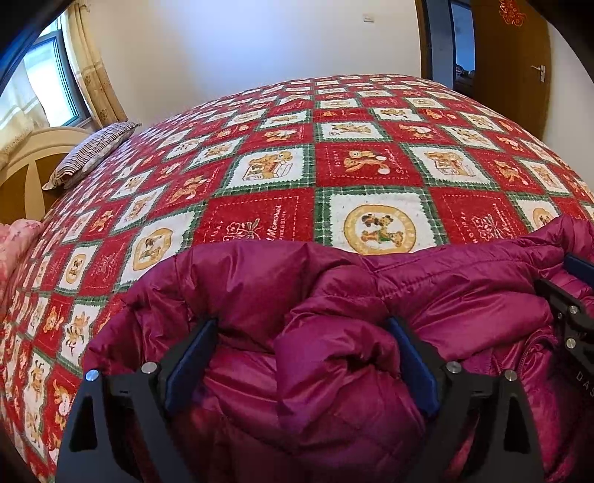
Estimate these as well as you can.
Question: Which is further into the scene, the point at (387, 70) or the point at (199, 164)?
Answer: The point at (387, 70).

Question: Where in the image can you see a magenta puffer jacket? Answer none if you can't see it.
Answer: (334, 334)

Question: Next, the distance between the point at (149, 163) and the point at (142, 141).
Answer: Roughly 48.3 cm.

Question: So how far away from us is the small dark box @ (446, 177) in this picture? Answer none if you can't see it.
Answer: none

